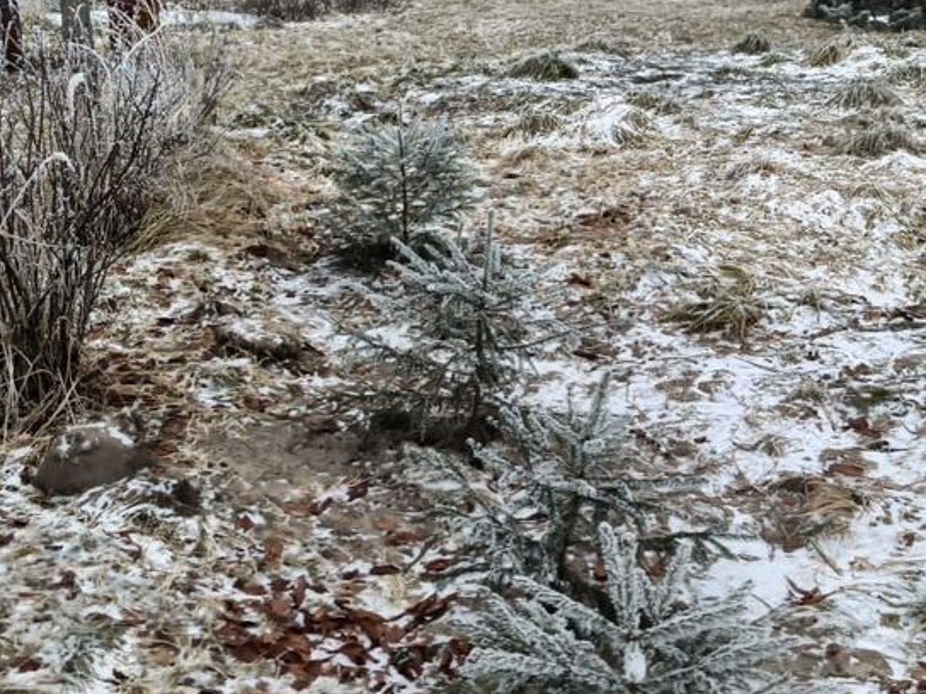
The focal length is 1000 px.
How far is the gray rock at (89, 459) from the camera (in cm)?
280.3
